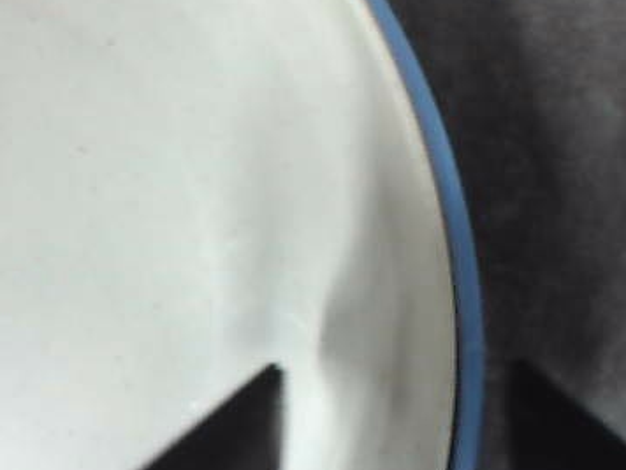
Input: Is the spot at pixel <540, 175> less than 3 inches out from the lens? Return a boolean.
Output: False
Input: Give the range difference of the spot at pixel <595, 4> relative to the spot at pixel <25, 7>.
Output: About -0.9 inches
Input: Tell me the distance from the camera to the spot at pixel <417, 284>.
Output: About 4.6 inches
